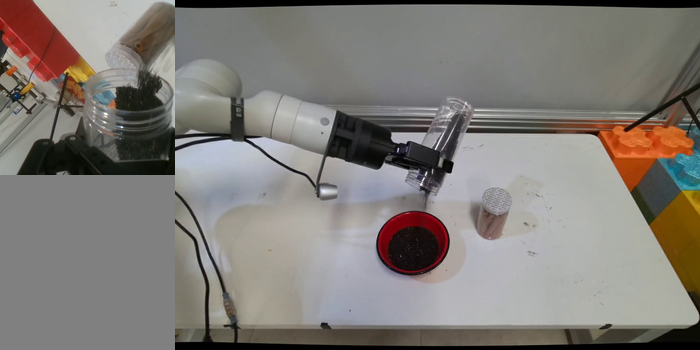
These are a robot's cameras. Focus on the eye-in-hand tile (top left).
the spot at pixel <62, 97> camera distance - 1.12 m
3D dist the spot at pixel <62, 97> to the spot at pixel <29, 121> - 1.66 m
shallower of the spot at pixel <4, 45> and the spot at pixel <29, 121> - the spot at pixel <4, 45>
